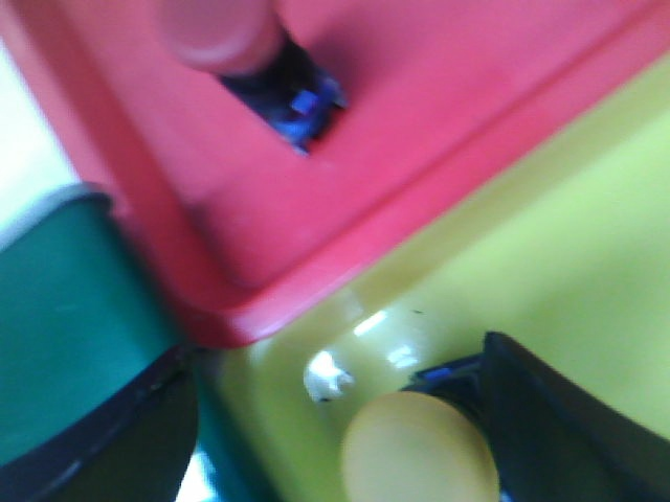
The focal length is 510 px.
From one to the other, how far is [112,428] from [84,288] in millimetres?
89

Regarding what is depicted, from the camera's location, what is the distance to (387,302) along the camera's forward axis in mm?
203

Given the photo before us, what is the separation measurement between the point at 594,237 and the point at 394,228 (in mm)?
76

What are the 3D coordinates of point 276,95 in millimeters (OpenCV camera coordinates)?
(-19, -51, 182)

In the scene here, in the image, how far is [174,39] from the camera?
15.3 centimetres

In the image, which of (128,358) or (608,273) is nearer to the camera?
(128,358)

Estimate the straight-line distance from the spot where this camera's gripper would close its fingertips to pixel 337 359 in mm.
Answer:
90

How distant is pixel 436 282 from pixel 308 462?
0.081m

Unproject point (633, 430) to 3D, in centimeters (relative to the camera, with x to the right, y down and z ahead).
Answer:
(4.4, 2.8, 7.6)

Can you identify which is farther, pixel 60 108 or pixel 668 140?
pixel 60 108

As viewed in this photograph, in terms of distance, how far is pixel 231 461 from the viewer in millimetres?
147

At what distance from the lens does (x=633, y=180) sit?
19.1 cm

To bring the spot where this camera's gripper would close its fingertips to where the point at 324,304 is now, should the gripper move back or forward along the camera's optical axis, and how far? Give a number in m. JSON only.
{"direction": "forward", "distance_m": 0.065}

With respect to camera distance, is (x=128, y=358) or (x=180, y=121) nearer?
(x=128, y=358)

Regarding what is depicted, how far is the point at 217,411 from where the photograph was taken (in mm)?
154

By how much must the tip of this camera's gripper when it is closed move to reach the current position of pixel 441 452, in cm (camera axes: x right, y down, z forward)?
(2.3, 1.9, 0.8)

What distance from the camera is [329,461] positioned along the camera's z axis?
0.627 feet

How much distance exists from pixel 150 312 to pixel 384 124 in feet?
0.391

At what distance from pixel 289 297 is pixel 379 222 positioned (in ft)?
0.135

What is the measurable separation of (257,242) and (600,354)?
0.454 ft

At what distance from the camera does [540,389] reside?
0.088m

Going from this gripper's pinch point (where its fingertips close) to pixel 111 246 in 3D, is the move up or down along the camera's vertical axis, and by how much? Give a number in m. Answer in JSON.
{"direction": "up", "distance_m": 0.030}

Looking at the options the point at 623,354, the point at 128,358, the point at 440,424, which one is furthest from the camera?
the point at 623,354

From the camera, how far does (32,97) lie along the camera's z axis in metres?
0.225

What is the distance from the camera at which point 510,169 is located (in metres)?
0.178

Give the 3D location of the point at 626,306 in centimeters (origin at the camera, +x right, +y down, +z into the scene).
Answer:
(10.5, 2.4, 18.6)

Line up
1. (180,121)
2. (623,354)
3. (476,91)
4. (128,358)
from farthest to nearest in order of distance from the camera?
1. (180,121)
2. (476,91)
3. (623,354)
4. (128,358)
